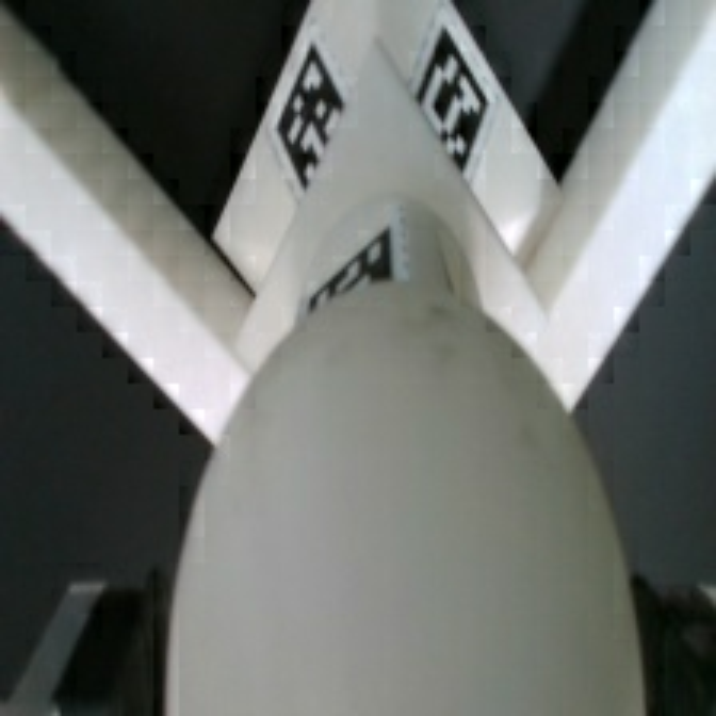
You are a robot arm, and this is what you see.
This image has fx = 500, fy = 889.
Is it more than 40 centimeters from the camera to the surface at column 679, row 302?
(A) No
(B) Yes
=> A
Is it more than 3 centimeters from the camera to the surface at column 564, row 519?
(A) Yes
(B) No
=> A
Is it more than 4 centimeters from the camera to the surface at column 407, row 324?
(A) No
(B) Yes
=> B
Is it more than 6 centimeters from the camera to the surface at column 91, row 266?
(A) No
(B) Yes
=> B
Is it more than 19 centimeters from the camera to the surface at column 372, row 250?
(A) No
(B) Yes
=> A
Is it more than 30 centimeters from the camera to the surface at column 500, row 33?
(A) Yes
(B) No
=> B
